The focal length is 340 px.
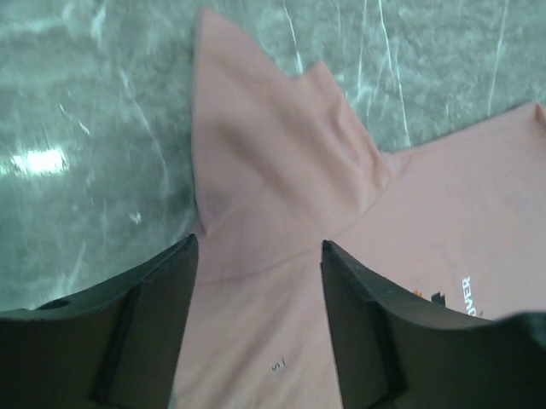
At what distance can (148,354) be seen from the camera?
3.65 inches

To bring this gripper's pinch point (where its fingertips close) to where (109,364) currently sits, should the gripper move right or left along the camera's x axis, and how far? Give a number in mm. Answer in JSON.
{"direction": "left", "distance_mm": 29}

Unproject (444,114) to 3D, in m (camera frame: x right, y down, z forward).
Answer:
(0.181, -0.097, 0.347)

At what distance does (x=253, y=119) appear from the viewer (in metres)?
0.237

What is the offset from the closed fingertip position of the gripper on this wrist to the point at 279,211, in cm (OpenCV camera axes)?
(1.2, -1.4, 11.4)

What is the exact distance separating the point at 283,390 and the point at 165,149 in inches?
8.72

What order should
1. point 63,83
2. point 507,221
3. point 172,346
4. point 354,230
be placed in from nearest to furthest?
point 172,346, point 63,83, point 354,230, point 507,221

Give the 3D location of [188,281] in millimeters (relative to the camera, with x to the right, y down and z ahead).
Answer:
(-34, 31, 136)

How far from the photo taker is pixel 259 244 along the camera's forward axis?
25.9cm

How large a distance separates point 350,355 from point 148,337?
2.25 inches

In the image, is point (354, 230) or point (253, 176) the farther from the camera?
point (354, 230)

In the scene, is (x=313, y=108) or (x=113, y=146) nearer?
(x=113, y=146)

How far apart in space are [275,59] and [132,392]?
235mm

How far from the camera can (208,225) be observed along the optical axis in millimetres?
240

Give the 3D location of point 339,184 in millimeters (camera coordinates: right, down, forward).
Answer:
(57, -19, 280)

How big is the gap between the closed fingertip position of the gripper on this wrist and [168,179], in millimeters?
106

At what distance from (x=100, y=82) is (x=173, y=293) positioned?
0.153 m

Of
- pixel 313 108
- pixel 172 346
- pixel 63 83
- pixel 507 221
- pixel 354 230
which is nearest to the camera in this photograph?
pixel 172 346

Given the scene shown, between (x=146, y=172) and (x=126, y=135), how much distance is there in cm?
2.6

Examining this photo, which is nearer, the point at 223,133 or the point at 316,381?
the point at 223,133

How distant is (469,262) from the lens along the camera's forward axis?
393mm

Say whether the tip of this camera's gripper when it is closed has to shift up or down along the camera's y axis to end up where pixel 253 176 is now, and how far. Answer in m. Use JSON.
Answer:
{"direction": "up", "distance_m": 0.040}

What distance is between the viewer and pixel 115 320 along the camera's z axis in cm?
7.3

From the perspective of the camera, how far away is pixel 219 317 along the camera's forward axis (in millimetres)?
250

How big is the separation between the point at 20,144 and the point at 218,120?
0.116m

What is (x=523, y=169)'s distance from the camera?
0.425 metres

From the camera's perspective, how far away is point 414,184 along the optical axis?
32.9 cm
